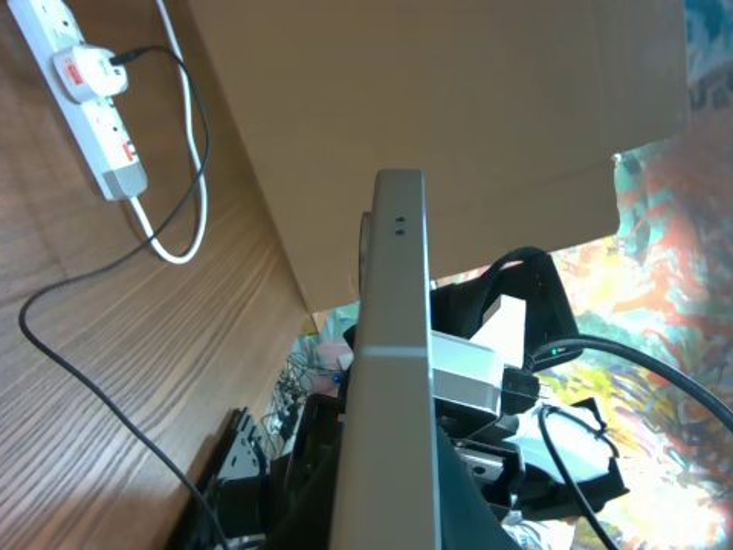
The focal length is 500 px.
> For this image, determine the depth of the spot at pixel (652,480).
294.8 cm.
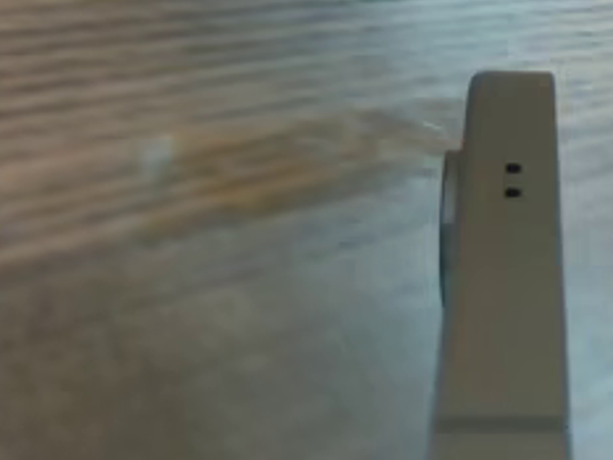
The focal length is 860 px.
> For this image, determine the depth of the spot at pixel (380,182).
16.6 cm.
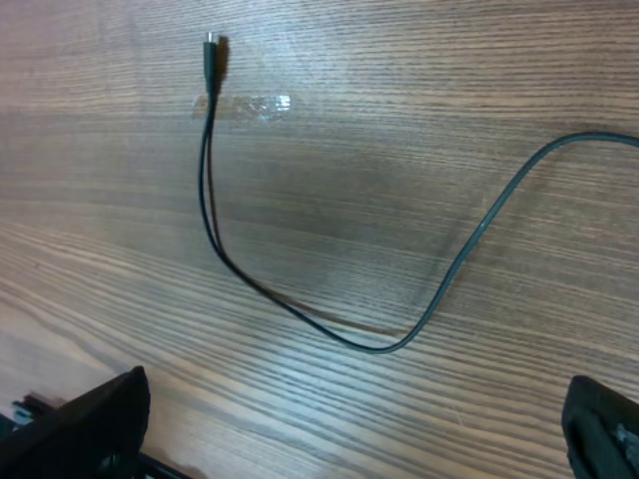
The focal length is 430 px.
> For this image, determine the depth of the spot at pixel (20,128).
46.7 cm.
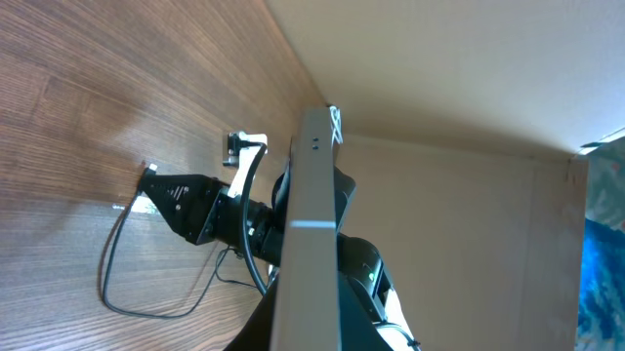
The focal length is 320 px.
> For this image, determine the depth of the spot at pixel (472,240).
100.8 cm.
